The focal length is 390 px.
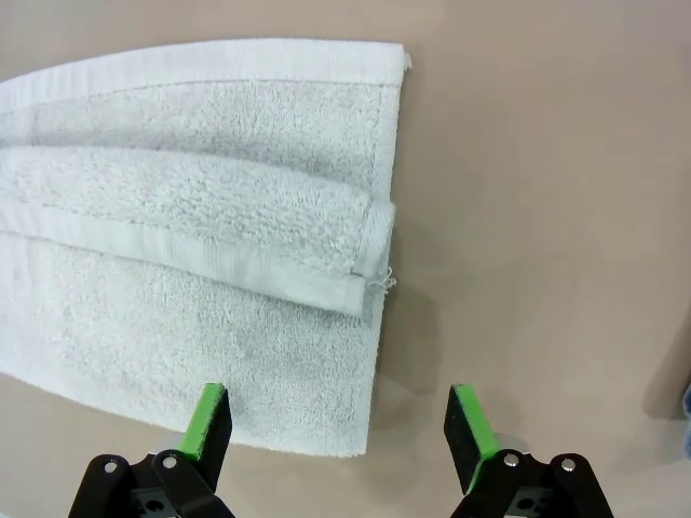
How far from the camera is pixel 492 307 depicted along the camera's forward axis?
14.6cm

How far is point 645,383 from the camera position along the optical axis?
152 mm

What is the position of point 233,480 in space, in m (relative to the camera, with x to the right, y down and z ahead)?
(-0.062, 0.117, 0.187)

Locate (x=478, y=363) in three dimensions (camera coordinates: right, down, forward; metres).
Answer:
(0.055, 0.040, 0.154)

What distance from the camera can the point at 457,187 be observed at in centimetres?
13.4

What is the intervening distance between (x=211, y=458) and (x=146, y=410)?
0.085 meters

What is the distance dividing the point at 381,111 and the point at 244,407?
129 mm

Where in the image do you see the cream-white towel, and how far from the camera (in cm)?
(194, 239), 13.0 cm

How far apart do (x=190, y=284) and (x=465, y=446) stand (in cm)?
11.6

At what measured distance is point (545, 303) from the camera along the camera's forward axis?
14.4cm

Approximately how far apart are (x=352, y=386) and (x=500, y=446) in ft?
0.227

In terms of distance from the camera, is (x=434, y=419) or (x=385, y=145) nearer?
(x=385, y=145)

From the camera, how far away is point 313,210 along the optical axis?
0.123 m

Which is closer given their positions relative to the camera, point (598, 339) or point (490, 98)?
point (490, 98)

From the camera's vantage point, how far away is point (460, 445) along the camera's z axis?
0.347ft

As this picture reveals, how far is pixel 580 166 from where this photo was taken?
127 millimetres

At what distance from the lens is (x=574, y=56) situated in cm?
11.4

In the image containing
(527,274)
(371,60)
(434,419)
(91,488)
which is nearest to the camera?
(91,488)
